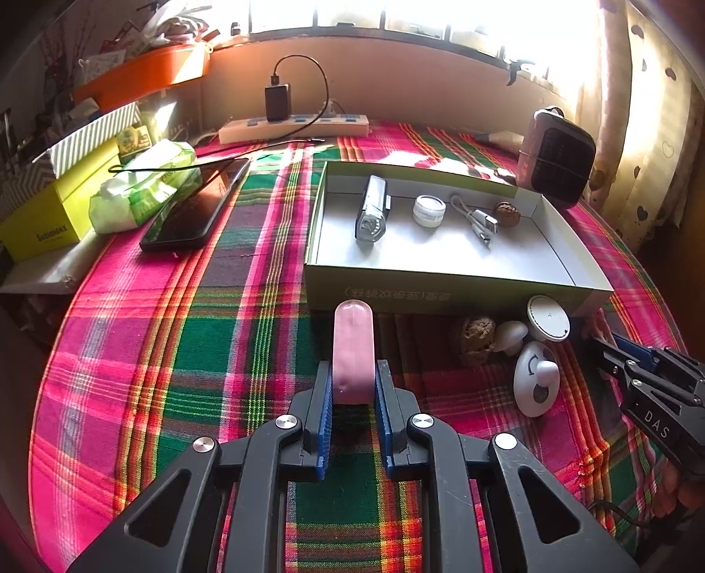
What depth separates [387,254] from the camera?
0.196m

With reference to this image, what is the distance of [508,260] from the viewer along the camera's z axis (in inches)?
8.08

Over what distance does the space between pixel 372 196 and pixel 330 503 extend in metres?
0.199

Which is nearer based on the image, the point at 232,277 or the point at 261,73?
the point at 232,277

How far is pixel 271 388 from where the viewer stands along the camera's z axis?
13.1 centimetres

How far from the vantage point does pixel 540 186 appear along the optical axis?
11.09 inches

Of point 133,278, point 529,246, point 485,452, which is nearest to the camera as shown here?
point 485,452

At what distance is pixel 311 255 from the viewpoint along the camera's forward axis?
152mm

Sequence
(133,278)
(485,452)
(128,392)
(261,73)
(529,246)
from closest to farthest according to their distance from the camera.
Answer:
(485,452) < (128,392) < (133,278) < (529,246) < (261,73)

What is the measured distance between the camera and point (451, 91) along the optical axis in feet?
1.429

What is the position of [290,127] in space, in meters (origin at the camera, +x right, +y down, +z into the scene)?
(-0.100, -0.276, 0.364)

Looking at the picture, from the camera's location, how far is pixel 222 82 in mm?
392

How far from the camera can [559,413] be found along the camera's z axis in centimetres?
12.2

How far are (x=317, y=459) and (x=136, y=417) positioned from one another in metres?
0.123

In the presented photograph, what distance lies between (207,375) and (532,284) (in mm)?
196

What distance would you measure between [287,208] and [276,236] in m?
0.043

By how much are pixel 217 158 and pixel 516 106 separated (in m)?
0.648

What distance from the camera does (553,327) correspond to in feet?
0.412

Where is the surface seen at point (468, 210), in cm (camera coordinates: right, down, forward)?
(11.1, -8.5, 23.4)

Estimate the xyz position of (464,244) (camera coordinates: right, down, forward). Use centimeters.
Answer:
(9.4, -4.6, 21.3)

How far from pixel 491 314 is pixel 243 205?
23.3 centimetres

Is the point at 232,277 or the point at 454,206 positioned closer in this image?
the point at 232,277

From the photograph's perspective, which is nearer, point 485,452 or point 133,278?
point 485,452
